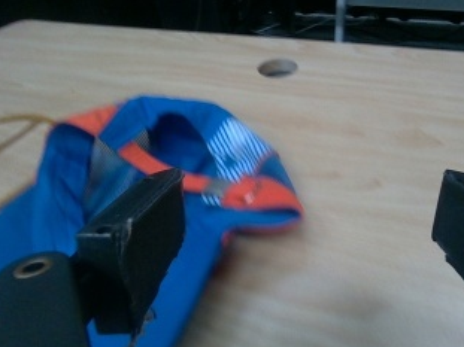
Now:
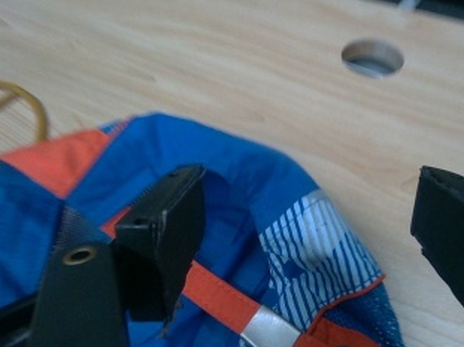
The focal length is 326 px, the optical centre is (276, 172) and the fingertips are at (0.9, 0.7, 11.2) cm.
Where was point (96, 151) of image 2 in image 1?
[111, 114]
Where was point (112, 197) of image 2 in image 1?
[124, 135]
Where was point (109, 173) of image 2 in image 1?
[120, 123]
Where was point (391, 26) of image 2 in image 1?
[290, 49]
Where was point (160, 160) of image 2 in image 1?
[147, 118]
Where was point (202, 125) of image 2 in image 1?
[172, 100]
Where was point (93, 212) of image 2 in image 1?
[112, 142]
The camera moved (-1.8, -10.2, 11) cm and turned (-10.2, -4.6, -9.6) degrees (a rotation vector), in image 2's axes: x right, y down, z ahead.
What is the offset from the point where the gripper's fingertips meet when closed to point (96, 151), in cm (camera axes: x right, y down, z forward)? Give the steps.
Same point in image 1: (111, 114)
Lens distortion: small
Corrected for the turn = (111, 114) rotated by (10.2, 4.6, 9.6) degrees = (151, 29)
Parallax in y = 29 − 151 = -122 px
Pixels from centre = 29 − 172 = -143 px
Depth = (focal length × move down − pixels from centre × move ahead) ÷ parallax = (326 × (-10.2) − (-143) × 11) ÷ (-122) = (-3325.2 − (-1573)) ÷ (-122) = -1752.2 ÷ (-122) = 14.4 cm
Right of the camera ≈ -8.1 cm
Down from the camera ≈ -0.9 cm
From the fingertips = (right, down, depth) − fingertips = (-8.1, -0.9, 14.4) − (0.9, 0.7, 11.2) = (-9.0, -1.6, 3.2) cm
Would the fingertips close on that exact spot? no
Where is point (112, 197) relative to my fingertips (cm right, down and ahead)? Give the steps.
Same point in image 1: (124, 135)
Lens distortion: small
Corrected for the turn = (124, 135) rotated by (10.2, 4.6, 9.6) degrees = (162, 53)
Parallax in y = 53 − 197 = -144 px
Pixels from centre = 53 − 172 = -119 px
Depth = (focal length × move down − pixels from centre × move ahead) ÷ parallax = (326 × (-10.2) − (-119) × 11) ÷ (-144) = (-3325.2 − (-1309)) ÷ (-144) = -2016.2 ÷ (-144) = 14.0 cm
Right of the camera = (x − centre x) × depth ÷ focal length = (112 − 276) × 14.0 ÷ 326 = -7.0 cm
Down from the camera = (y − centre y) × depth ÷ focal length = (197 − 172) × 14.0 ÷ 326 = 1.1 cm
From the fingertips = (right, down, depth) − fingertips = (-7.0, 1.1, 14.0) − (0.9, 0.7, 11.2) = (-7.9, 0.4, 2.8) cm
Would the fingertips close on that exact spot? no
